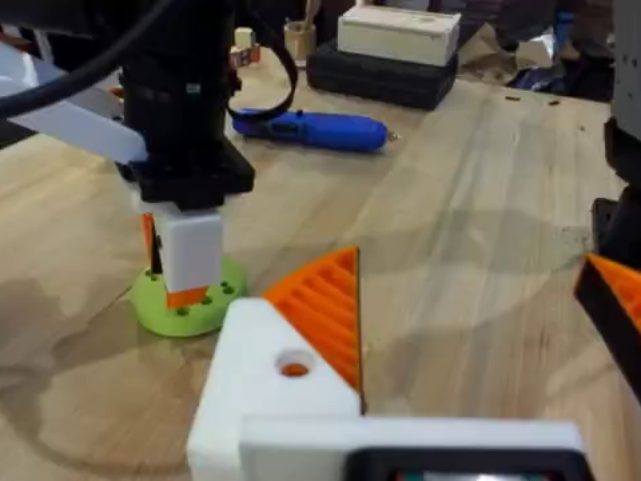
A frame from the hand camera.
**Question:** Length of the straight line joining the blue screwdriver near (313, 128) and the surface at (546, 59)?
**Answer:** 127.5cm

**Question:** At what distance from the camera does the surface at (504, 257) appear?
**Answer:** 46.8cm

**Question:** Give the depth of the blue screwdriver near (313, 128) relative to the camera.
**Answer:** 63.6cm

**Question:** Out of the surface at (289, 430) and the surface at (130, 420), which is closer in?
**Answer:** the surface at (289, 430)

